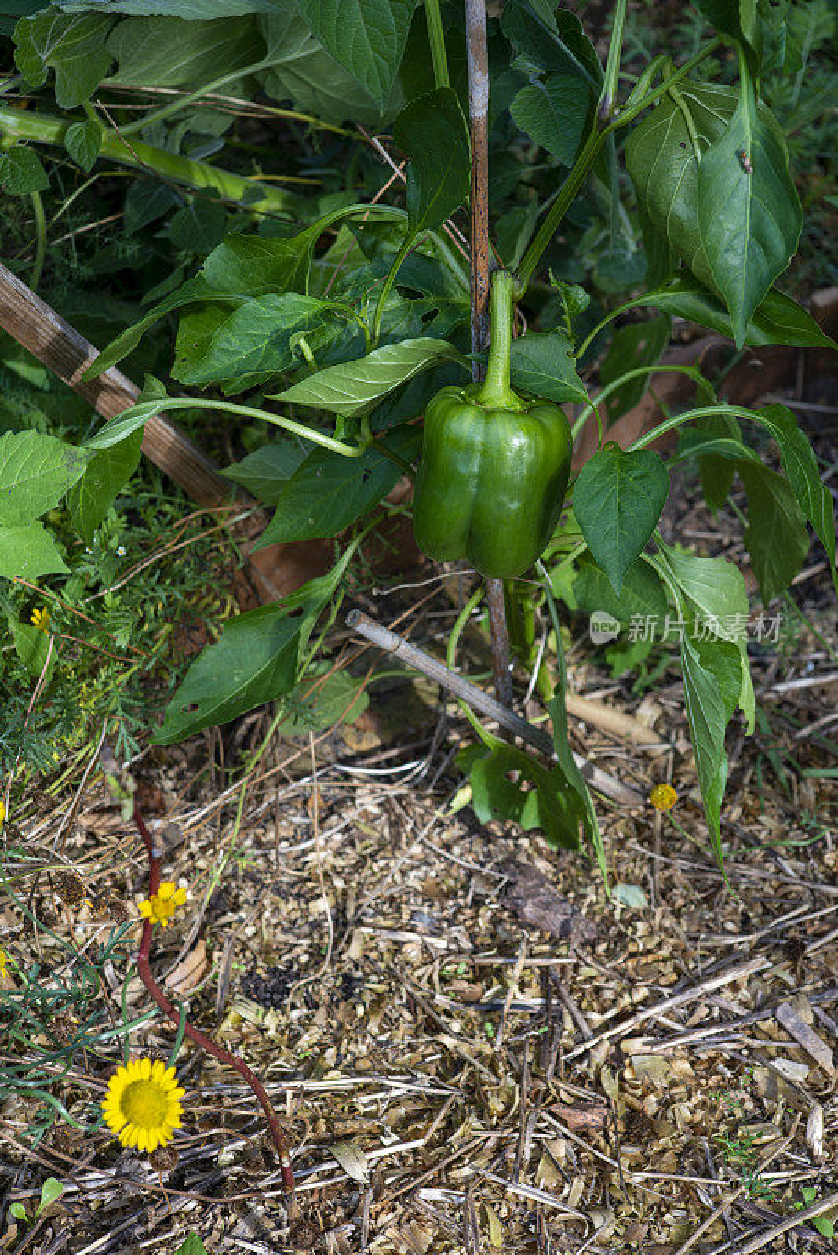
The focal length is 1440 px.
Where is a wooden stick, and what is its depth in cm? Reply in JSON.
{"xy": [485, 705], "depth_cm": 89.9}
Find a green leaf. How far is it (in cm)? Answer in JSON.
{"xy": [746, 210], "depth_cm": 65.8}
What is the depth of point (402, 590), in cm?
106.7
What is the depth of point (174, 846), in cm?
93.3
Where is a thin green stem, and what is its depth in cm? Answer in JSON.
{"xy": [247, 413], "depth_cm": 75.1}
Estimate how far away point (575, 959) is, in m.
0.900
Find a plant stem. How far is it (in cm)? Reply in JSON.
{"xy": [190, 1028], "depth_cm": 74.6}
